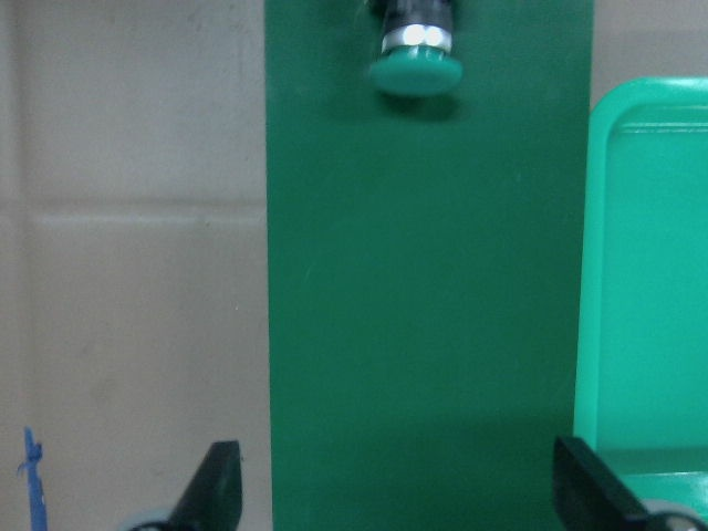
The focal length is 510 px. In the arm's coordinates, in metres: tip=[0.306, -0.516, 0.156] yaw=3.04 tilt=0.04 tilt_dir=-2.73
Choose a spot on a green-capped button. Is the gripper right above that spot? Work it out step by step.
Green-capped button: at (414, 71)
Going straight down, the gripper lands at: (375, 374)
Offset right in the image: about 0.016 m
Offset up in the image: about 0.136 m
Image right, in the arm's axes = (cos(yaw), sin(yaw)) = (cos(3.04), sin(3.04)) = (-0.995, 0.101)
Image up, in the arm's axes = (-sin(yaw), cos(yaw)) = (-0.101, -0.995)
Move = offset right * image right + offset up * image up = 0.016 * (-0.995, 0.101) + 0.136 * (-0.101, -0.995) = (-0.030, -0.134) m
Goal = tip + move = (0.306, -0.516) + (-0.030, -0.134) = (0.276, -0.650) m
Distance to move = sqrt((-0.030)^2 + (-0.134)^2) = 0.137 m
Lined up (within 0.02 m)? 0.137 >= 0.02, so no
